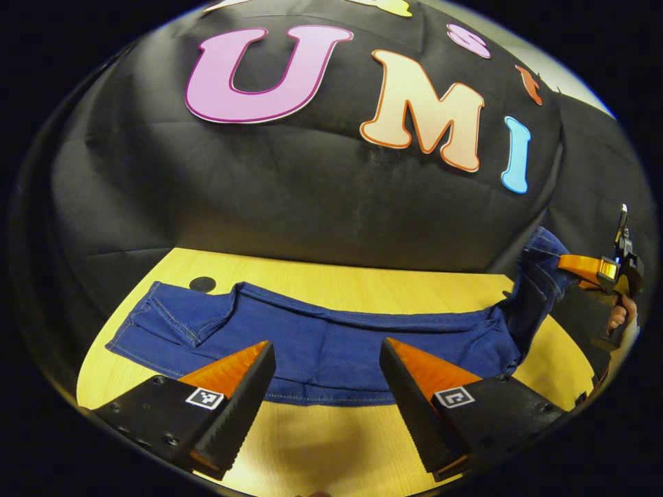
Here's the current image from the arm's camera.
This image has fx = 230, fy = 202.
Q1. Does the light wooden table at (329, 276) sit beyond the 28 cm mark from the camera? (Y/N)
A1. Y.

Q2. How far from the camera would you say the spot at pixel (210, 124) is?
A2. That's 32.1 cm.

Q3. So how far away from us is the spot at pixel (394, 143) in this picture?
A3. The camera is 39.1 cm from the spot at pixel (394, 143).

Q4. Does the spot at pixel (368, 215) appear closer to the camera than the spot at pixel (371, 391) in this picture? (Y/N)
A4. N.

